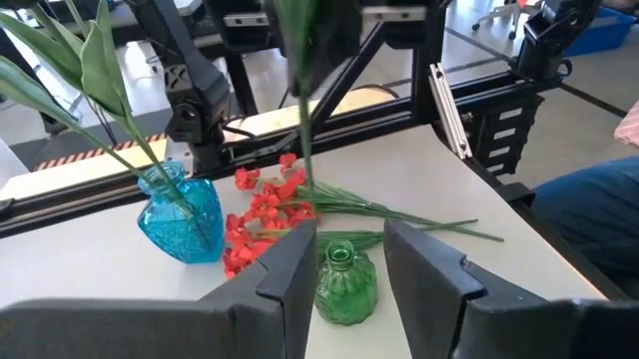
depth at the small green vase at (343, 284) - 289 millimetres.
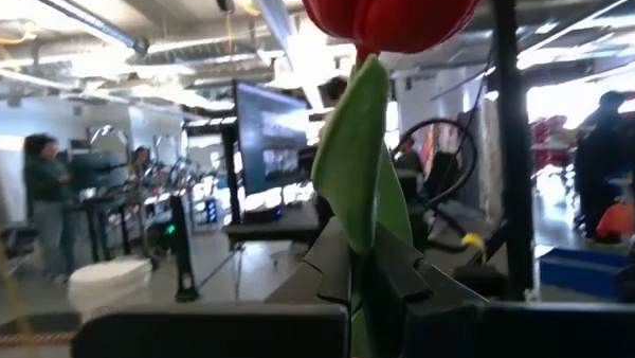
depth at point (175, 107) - 5189 millimetres.
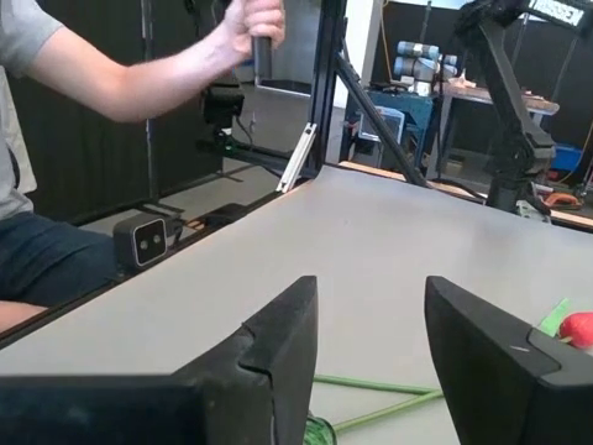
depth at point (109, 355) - 315 millimetres.
